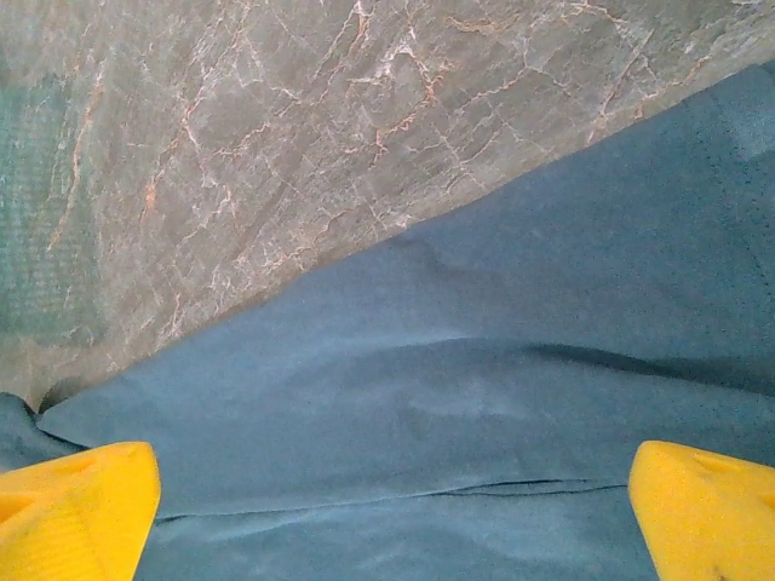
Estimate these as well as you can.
**how far in front of the tool tip is the blue cloth at column 434, row 412, along the approach
[centimetres]**
9.2 cm

**what sideways move puts the gripper in line with the blue cloth at column 434, row 412 in centimetres?**
1.8 cm right

